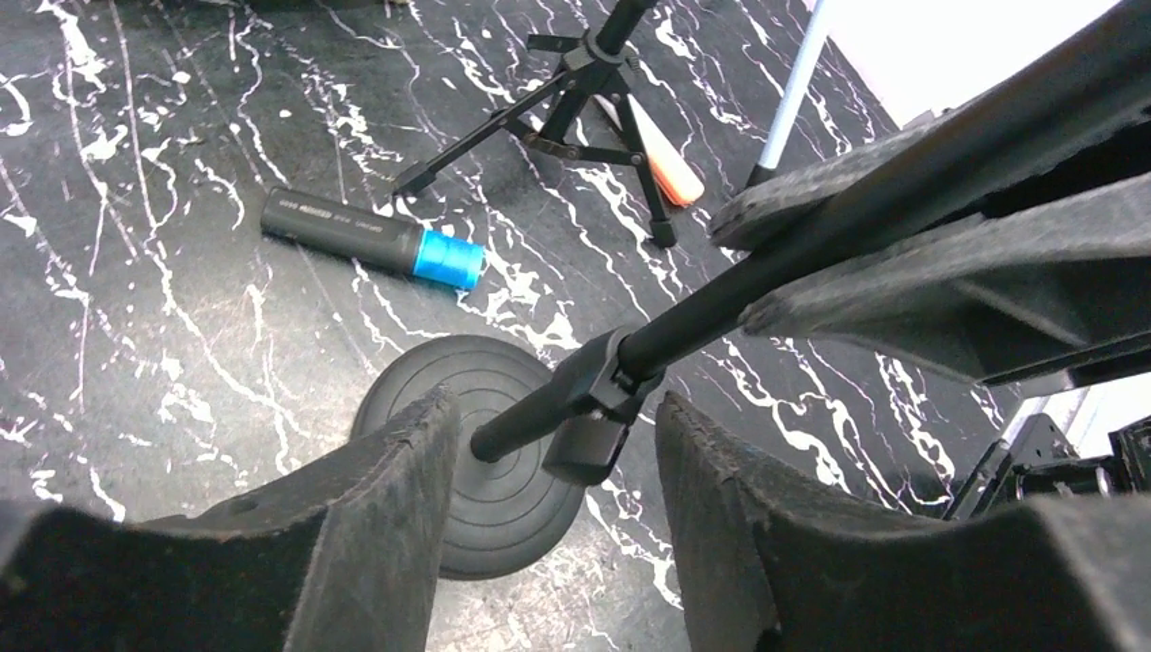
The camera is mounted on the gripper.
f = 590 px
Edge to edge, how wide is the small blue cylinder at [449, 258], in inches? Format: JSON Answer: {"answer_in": 1.3}
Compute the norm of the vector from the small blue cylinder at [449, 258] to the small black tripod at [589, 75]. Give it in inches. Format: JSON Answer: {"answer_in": 4.7}
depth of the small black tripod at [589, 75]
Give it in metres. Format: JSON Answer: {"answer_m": 0.300}
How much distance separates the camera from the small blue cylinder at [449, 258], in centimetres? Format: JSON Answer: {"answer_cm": 29.6}
